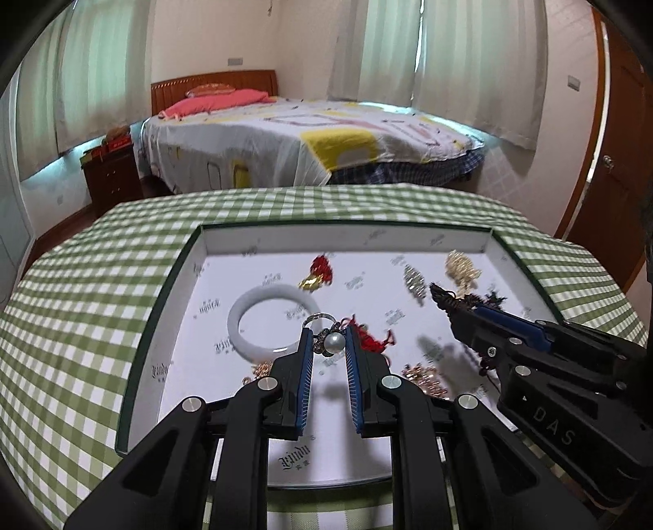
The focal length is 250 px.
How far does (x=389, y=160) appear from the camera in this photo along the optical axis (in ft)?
1.989

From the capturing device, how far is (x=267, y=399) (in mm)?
72

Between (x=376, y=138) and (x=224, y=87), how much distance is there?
183.9cm

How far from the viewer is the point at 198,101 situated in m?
1.372

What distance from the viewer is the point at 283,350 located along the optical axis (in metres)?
0.161

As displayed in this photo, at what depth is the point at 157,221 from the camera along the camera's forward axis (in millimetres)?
283

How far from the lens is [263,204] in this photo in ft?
1.100

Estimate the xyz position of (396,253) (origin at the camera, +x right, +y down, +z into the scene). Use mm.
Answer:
(69, -21, 255)

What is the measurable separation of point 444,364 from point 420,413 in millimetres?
116

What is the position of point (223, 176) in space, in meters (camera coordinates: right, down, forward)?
(-0.312, -0.283, 0.646)

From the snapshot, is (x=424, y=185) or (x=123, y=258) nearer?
(x=123, y=258)

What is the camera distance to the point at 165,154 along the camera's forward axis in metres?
1.012

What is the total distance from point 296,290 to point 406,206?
280 mm

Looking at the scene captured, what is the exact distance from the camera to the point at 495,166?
126.3 cm

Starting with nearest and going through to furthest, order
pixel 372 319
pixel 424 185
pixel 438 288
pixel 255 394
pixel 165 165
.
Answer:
pixel 255 394, pixel 438 288, pixel 372 319, pixel 424 185, pixel 165 165

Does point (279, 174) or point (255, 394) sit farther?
point (279, 174)

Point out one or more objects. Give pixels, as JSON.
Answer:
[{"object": "white bangle", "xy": [272, 321]}]

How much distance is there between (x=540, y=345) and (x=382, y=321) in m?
0.118
